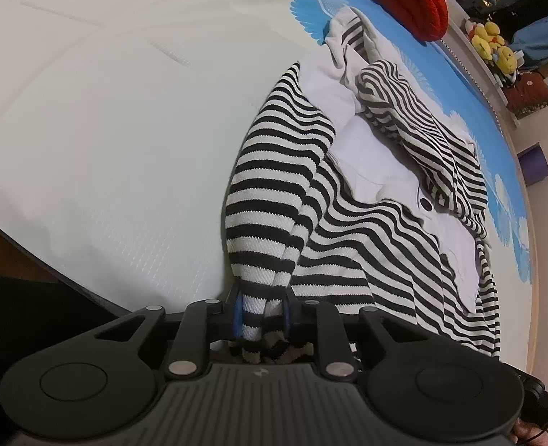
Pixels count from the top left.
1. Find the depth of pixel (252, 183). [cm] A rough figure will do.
About 16 centimeters from the camera.
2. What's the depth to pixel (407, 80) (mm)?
Estimated at 388 millimeters.
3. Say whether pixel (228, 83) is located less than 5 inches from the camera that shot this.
No.
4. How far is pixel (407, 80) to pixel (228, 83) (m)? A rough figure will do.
About 0.36 meters apart.
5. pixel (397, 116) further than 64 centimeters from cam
No.
